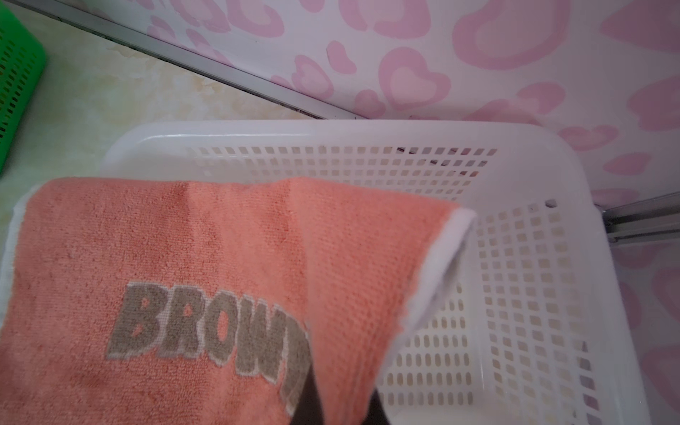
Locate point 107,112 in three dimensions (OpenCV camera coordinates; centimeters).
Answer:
(-28.9, -11.6, 29.5)

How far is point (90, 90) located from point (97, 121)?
0.045 m

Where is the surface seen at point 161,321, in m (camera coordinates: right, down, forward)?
(-0.103, 0.058, 0.137)

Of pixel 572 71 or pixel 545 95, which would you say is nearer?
pixel 572 71

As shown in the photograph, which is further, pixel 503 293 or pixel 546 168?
pixel 503 293

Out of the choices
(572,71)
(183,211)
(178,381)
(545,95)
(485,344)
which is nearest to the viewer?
(178,381)

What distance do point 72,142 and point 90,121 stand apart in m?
0.031

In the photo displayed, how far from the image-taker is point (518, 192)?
205 millimetres

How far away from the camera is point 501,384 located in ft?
0.707

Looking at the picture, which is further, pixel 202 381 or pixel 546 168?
pixel 546 168

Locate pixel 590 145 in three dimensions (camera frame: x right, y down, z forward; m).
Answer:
(0.232, -0.059, 0.225)

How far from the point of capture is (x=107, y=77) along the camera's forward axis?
30.5 cm

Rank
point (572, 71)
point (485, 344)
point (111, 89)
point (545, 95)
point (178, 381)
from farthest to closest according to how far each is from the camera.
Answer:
1. point (111, 89)
2. point (485, 344)
3. point (545, 95)
4. point (572, 71)
5. point (178, 381)

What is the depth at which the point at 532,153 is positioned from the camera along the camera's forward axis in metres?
0.183

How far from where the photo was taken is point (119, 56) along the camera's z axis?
31.1 cm

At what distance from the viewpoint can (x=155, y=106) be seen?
29.7 cm

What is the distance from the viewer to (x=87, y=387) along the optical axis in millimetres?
124

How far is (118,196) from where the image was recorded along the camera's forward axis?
0.154 metres

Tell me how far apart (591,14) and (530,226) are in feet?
0.441

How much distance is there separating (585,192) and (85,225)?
0.329 metres

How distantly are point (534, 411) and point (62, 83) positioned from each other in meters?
0.598

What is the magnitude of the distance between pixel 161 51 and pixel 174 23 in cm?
4.4

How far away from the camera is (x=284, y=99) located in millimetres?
310
